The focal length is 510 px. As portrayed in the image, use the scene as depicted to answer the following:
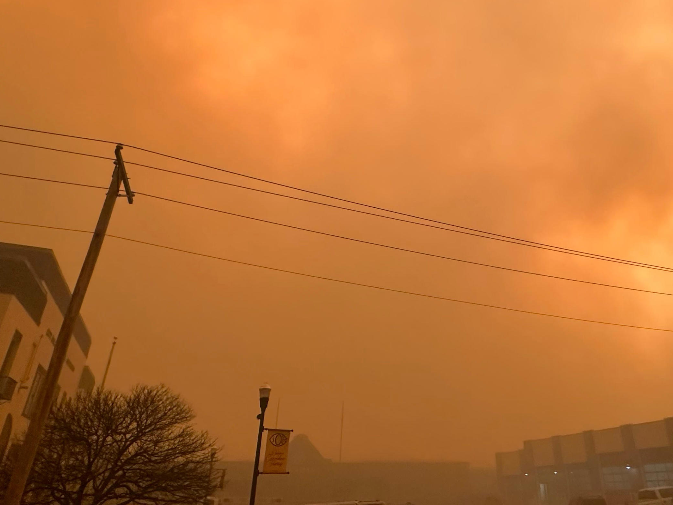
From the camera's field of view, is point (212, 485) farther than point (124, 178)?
Yes

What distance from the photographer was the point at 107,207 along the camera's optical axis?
1325 centimetres

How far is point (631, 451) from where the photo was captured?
5105cm

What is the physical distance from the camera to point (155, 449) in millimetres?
16797

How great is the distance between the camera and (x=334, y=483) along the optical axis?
254 ft

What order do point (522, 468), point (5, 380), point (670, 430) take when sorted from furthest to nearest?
point (522, 468)
point (670, 430)
point (5, 380)

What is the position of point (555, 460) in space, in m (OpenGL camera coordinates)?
(28.48, -25.97, -62.16)

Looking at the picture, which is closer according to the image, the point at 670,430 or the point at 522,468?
the point at 670,430

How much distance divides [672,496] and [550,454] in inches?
1431

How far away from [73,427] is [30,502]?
1974mm

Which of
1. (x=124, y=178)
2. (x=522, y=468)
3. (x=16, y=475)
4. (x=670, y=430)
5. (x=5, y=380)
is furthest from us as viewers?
(x=522, y=468)

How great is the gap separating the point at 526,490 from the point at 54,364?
71.7 meters

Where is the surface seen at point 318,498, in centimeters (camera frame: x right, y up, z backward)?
(-98, -3372, -7526)

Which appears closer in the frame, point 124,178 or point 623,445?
point 124,178

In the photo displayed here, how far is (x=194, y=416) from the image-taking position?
18.4 m

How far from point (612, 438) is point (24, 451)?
5893 centimetres

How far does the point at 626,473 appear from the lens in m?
51.6

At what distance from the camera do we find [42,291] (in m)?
27.2

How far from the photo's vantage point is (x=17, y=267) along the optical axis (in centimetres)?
2315

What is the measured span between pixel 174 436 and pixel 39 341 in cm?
1395

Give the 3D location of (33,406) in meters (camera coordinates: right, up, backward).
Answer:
(-14.86, -7.66, -30.16)

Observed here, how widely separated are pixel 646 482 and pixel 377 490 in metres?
40.1

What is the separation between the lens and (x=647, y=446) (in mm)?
49367
